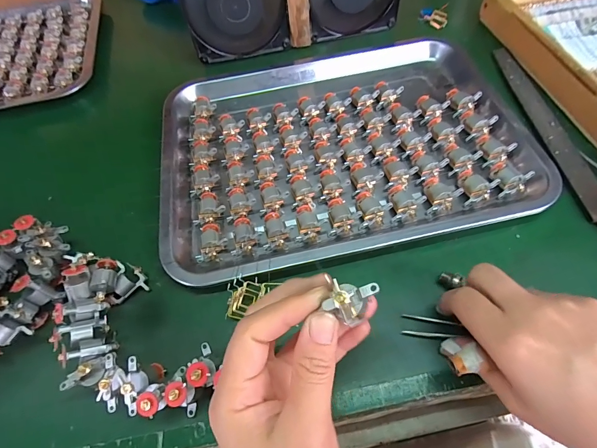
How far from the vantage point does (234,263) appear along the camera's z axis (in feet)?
0.972

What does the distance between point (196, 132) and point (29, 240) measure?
175 millimetres

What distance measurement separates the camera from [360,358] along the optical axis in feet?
0.782

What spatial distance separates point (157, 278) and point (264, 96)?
9.51 inches

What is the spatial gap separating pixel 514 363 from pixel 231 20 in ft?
1.439

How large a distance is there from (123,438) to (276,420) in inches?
5.70

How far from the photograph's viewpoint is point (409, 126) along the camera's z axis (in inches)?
13.51

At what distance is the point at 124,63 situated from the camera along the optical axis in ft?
1.646

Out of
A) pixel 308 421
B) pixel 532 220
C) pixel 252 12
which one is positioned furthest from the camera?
pixel 252 12

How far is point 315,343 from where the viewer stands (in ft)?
0.520

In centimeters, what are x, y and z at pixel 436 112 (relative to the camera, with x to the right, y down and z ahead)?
(14.3, -11.5, 34.1)

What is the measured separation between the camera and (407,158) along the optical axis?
328 mm

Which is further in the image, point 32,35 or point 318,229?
point 32,35

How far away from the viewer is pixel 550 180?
0.283m

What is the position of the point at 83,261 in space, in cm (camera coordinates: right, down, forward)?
(-17.2, 3.0, 27.9)

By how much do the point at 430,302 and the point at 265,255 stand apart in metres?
0.141

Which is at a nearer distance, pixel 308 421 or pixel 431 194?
pixel 308 421

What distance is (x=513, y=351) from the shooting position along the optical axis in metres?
0.173

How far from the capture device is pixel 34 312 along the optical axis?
0.275m

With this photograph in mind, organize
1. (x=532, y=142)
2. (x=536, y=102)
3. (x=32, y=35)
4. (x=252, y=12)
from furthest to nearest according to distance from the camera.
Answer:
(x=32, y=35), (x=252, y=12), (x=536, y=102), (x=532, y=142)

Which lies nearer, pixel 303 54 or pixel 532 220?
pixel 532 220

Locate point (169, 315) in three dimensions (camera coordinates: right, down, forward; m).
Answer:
(-0.103, 0.073, 0.275)

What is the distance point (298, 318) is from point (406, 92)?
321mm
